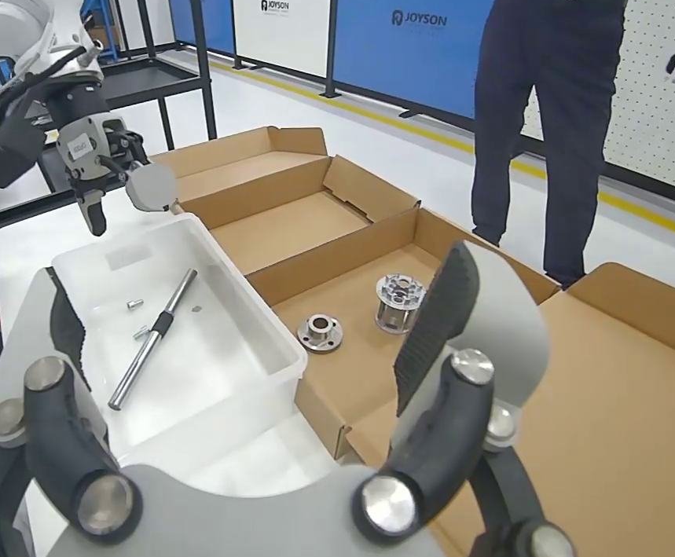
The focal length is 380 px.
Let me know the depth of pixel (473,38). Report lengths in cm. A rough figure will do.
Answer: ~198 centimetres
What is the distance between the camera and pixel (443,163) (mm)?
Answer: ~2119 millimetres
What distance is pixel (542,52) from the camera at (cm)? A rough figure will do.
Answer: ~92 centimetres
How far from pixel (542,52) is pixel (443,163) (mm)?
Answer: ~1203 millimetres
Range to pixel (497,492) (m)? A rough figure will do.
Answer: ~0.09 metres
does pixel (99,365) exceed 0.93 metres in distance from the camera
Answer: No
